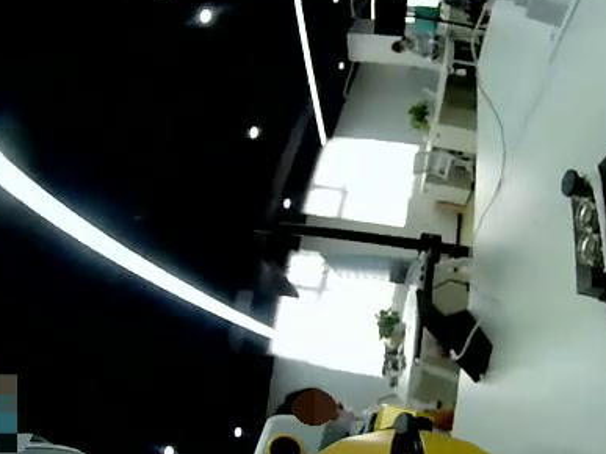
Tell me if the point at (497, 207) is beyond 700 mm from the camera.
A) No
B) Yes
A
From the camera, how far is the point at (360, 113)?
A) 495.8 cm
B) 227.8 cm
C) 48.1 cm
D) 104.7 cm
A
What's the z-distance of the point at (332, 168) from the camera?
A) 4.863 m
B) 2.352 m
A
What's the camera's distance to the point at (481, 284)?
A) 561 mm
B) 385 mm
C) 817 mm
A
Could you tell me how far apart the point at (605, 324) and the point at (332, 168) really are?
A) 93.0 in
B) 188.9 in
B
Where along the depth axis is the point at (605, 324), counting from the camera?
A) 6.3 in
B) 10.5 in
A
